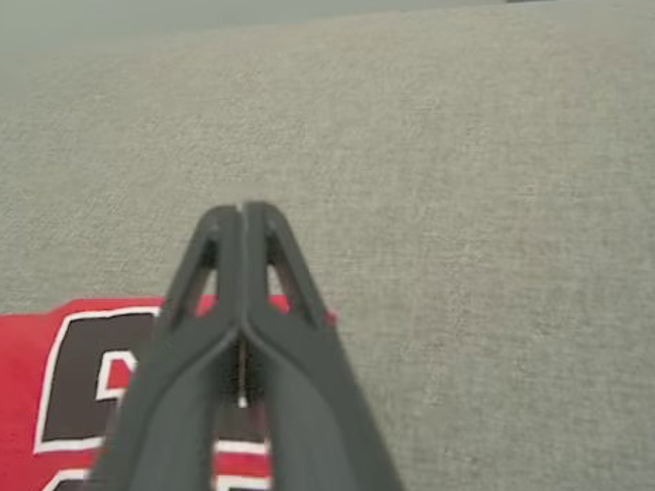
### The spot at pixel (403, 88) — depth? Answer in m. Answer in a sentence.
From the viewpoint of this photo, the spot at pixel (403, 88) is 0.371 m away.

### Range to the spot at pixel (256, 85)? Answer in m. Answer in a sentence.
The depth of the spot at pixel (256, 85) is 0.405 m.

### Camera-to-spot at pixel (448, 98) range? Answer in m. Answer in a sentence.
The spot at pixel (448, 98) is at a depth of 0.356 m.

### Is the distance from the camera to the spot at pixel (627, 217) smaller than the distance from the camera to the spot at pixel (398, 81)? Yes or no?
yes

### Depth to the spot at pixel (33, 257), please. Answer in m. Answer in a sentence.
The distance between the camera and the spot at pixel (33, 257) comes out to 0.318 m.

### Give the depth of the spot at pixel (16, 123) relative to the camera. Answer in m. Answer in a sentence.
The spot at pixel (16, 123) appears at a camera distance of 0.431 m.

### Please determine how far apart the spot at pixel (627, 217) and the spot at pixel (448, 98) are. Answer in m. Answer in a sentence.
The direct distance between the spot at pixel (627, 217) and the spot at pixel (448, 98) works out to 0.114 m.

